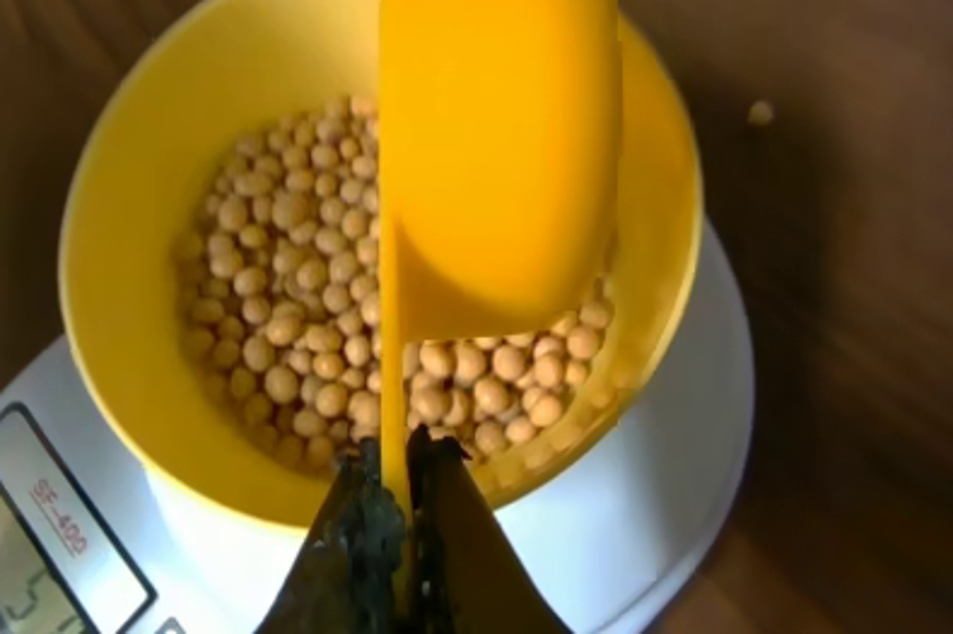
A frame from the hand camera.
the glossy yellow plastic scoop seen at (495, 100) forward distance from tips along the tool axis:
0.016 m
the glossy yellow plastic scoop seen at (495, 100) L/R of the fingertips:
right
